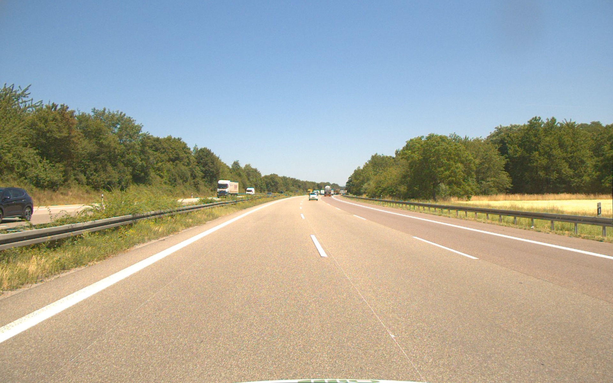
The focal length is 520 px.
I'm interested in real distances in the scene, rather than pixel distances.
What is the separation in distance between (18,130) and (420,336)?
60.3 m

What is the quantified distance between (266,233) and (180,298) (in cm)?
1234

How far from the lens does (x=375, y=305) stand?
7.19 meters

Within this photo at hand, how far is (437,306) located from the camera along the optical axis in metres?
7.26

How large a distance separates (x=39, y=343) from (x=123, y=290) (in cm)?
280

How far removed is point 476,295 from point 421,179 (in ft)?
234

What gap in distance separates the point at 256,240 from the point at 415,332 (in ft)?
36.3

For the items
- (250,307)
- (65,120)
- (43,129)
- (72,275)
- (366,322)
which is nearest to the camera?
(366,322)

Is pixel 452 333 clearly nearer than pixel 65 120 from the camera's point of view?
Yes

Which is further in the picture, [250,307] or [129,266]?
[129,266]

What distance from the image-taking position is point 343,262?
38.4 feet

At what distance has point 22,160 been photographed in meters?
55.8

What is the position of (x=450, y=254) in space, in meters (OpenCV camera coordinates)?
(3.74, 1.68, 13.83)

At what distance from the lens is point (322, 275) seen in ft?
31.8

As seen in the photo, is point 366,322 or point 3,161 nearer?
point 366,322

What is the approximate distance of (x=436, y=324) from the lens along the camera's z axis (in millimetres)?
6241

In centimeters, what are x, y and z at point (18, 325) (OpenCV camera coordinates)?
(-334, 149, 588)

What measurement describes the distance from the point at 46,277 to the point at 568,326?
8273mm

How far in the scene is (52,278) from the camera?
907 cm

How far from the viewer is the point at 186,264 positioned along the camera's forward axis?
35.9 feet

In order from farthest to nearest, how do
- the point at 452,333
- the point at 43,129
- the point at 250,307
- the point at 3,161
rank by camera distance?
the point at 43,129, the point at 3,161, the point at 250,307, the point at 452,333

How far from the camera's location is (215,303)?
7255 millimetres

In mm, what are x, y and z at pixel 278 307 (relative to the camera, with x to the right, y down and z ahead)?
(-449, 1550, 7031)
